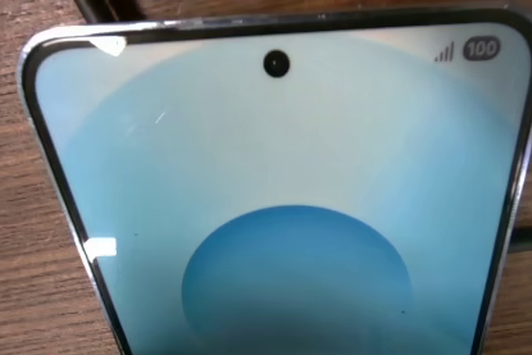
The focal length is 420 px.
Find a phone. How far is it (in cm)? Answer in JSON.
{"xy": [287, 153], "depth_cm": 6.0}
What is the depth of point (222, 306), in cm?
7.2
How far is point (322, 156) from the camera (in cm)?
6.0
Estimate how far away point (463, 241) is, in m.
0.07
